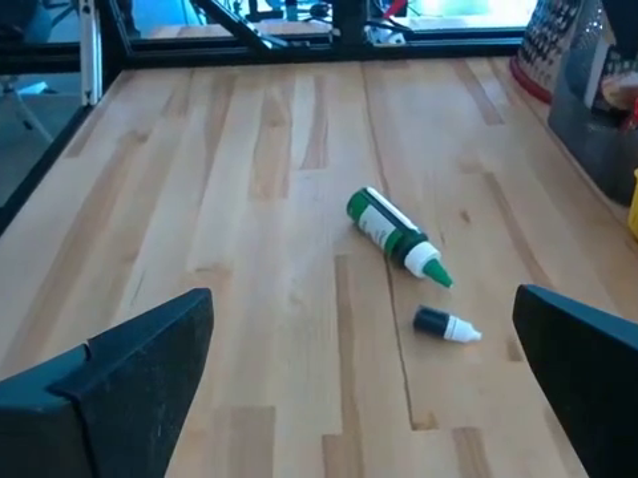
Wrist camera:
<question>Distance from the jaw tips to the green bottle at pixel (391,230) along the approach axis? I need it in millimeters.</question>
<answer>242 mm.</answer>
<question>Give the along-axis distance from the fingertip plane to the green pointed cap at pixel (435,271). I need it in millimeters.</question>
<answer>213 mm.</answer>
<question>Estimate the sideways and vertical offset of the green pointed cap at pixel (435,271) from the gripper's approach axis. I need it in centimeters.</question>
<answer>Right 6.9 cm, then down 8.9 cm.</answer>
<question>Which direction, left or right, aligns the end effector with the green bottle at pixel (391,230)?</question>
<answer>Right.</answer>
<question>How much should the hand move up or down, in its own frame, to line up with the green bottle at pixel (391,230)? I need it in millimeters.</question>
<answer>Down 66 mm.</answer>
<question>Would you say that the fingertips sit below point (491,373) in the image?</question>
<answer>No.</answer>
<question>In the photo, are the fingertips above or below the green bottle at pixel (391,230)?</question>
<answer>Below.</answer>
